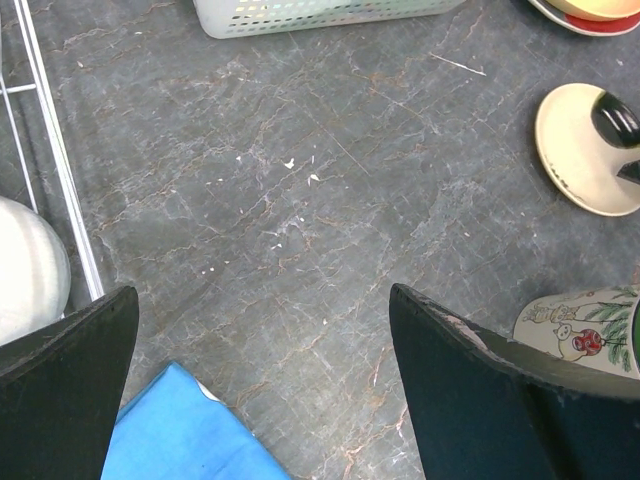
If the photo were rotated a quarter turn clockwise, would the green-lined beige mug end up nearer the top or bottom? bottom
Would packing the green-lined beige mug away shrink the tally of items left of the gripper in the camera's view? no
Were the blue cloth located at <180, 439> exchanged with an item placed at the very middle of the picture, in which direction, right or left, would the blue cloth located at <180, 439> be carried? right
